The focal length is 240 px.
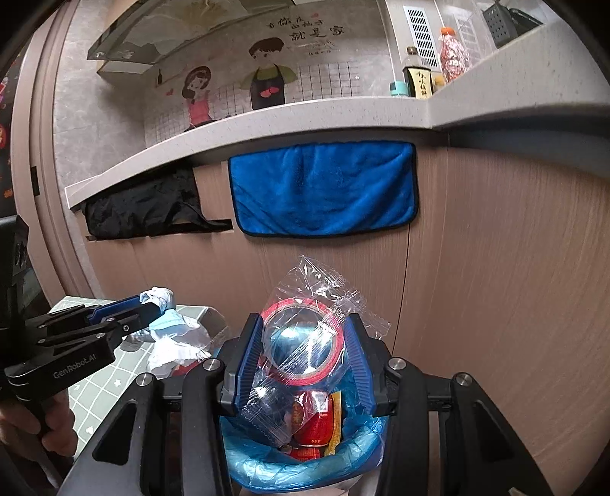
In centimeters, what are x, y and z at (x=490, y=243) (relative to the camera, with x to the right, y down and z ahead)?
(19.1, -1.5, 18.5)

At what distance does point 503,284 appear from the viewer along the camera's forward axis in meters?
0.157

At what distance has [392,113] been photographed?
0.305 meters

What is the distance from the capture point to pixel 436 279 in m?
0.381

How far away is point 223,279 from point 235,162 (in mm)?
293

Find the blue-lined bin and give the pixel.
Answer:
(305,465)

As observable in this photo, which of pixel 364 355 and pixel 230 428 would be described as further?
pixel 230 428

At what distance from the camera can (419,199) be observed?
37.5 cm

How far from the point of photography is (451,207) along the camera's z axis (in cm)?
29.8

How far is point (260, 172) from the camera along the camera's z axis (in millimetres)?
414

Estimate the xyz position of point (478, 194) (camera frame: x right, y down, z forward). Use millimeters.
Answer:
(197, -73, 203)

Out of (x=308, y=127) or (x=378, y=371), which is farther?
(x=308, y=127)

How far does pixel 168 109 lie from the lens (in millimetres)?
944

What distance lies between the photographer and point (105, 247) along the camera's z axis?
695 mm

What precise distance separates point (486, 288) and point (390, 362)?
0.651 ft

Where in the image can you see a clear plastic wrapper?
[300,343]

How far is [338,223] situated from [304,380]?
33.5cm

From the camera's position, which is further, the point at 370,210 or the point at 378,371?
the point at 370,210

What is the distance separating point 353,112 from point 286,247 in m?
0.294

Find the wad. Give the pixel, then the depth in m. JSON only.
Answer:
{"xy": [171, 327], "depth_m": 0.153}
